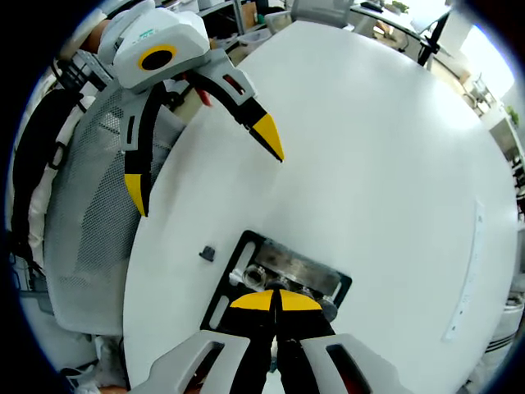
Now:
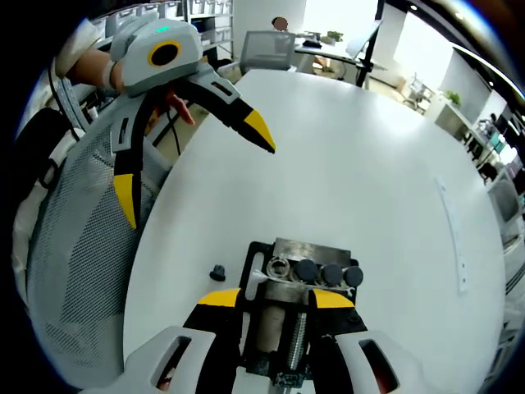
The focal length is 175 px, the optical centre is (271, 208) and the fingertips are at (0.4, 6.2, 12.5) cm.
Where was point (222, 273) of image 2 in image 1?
[210, 256]
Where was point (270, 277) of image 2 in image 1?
[244, 282]
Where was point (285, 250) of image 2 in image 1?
[268, 259]
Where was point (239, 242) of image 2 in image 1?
[234, 227]
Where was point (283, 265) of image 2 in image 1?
[259, 276]
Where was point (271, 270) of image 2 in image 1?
[246, 276]
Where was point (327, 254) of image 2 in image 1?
[313, 275]
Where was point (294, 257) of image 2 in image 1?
[275, 269]
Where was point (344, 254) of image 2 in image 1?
[332, 280]
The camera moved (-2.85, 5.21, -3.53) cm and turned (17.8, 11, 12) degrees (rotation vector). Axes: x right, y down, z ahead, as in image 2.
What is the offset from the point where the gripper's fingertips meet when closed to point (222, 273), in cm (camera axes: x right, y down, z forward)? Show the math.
Match in image 1: (210, 256)
Lens distortion: small
With the camera's turn undone = (210, 256) rotated by (-17.8, -11, -12) degrees = (176, 351)
Shift in y = 351 - 273 = 78 px
Pixels from centre = 351 - 208 = 143 px
Depth = (focal length · move down - pixels from centre · move ahead) / shift = (175 · 5.21 - 143 · (-3.53)) / 78 = (911.75 - (-504.79)) / 78 = 1416.54 / 78 = 18.2 cm
Right of the camera ≈ -5.5 cm
Down from the camera ≈ 7.4 cm
From the fingertips = (right, down, depth) - fingertips = (-5.5, 7.4, 18.2) - (0.4, 6.2, 12.5) = (-5.9, 1.2, 5.7) cm
Would closing now pinch that exact spot? no
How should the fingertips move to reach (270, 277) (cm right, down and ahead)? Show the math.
Match in image 1: (244, 282)
Lens distortion: small
With the camera's turn undone = (244, 282) rotated by (-17.8, -11, -12) degrees = (225, 374)
Shift in y = 374 - 277 = 97 px
Pixels from centre = 374 - 208 = 166 px
Depth = (focal length · move down - pixels from centre · move ahead) / shift = (175 · 5.21 - 166 · (-3.53)) / 97 = (911.75 - (-585.98)) / 97 = 1497.73 / 97 = 15.4 cm
Right of the camera ≈ -0.1 cm
Down from the camera ≈ 6.5 cm
From the fingertips = (right, down, depth) - fingertips = (-0.1, 6.5, 15.4) - (0.4, 6.2, 12.5) = (-0.5, 0.3, 2.9) cm
Would closing now pinch that exact spot? no
